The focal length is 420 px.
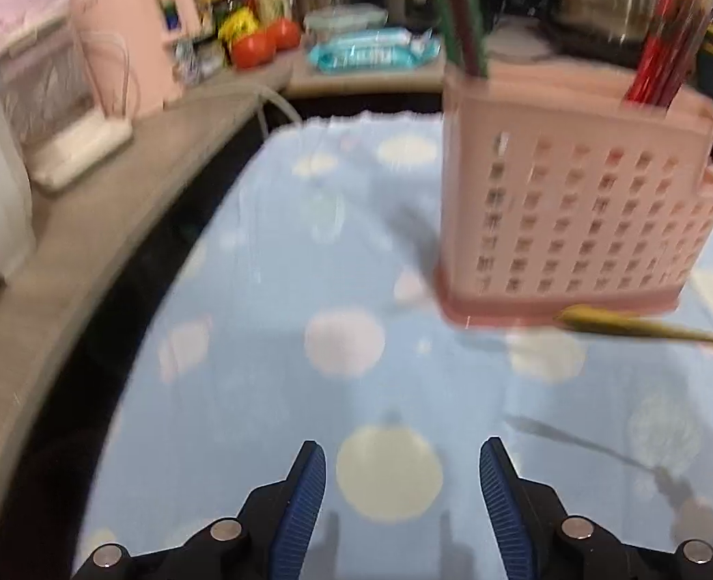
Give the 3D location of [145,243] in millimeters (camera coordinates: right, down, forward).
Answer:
(-185, -45, 334)

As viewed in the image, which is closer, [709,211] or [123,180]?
[709,211]

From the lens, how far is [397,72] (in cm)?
58.1

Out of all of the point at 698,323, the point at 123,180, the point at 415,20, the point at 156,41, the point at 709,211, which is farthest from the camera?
the point at 415,20

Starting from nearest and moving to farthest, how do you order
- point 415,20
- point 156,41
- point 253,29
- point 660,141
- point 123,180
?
1. point 660,141
2. point 123,180
3. point 156,41
4. point 415,20
5. point 253,29

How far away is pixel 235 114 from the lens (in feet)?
1.509

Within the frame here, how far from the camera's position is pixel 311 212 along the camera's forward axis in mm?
349

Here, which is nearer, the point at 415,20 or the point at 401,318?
the point at 401,318

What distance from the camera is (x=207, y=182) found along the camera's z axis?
427mm

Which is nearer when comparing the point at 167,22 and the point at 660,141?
the point at 660,141

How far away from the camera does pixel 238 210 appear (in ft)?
1.212

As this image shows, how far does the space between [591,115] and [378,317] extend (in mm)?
170

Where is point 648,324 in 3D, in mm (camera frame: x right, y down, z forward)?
(198, 19, 236)

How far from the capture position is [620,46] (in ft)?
1.925

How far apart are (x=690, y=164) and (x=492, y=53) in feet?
1.940

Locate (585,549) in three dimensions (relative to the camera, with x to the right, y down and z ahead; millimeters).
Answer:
(43, 48, 59)

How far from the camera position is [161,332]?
0.281 meters

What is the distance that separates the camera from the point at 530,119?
6.32 inches

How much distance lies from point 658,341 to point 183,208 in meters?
0.423

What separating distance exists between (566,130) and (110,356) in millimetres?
336

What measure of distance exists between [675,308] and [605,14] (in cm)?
66.3

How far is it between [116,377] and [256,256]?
0.144 metres

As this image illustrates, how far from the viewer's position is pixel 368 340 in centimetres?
25.3
